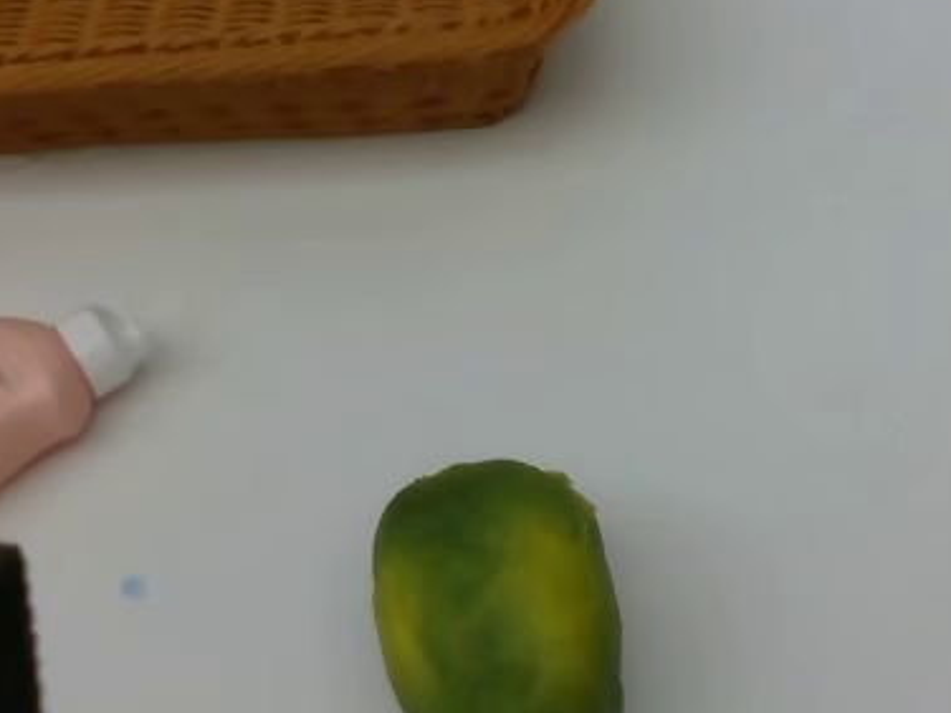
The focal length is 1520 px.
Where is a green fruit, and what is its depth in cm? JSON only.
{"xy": [494, 623], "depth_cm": 35.6}
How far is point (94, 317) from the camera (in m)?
0.48
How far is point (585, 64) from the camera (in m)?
0.58
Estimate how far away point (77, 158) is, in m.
0.57
